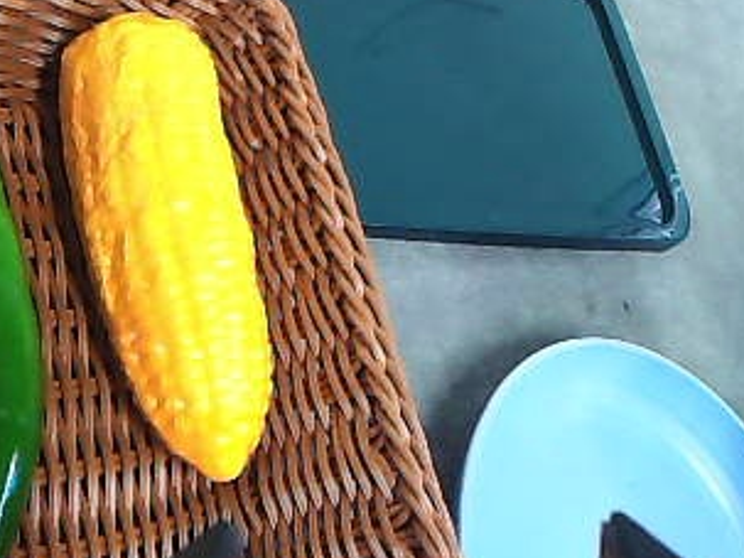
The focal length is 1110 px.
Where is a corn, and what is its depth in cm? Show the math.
Pixel: (165, 239)
Edge pixels: (117, 15), (222, 480)
Size in pixels = sqrt((222 - 117)^2 + (480 - 15)^2) = 477 px
Physical size ≈ 13.7 cm
Distance = focal length * physical size / size in pixels = 1110 * 13.7 / 477 = 31.9 cm
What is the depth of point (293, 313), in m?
0.34
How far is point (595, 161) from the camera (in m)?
0.54
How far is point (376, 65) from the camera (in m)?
0.47
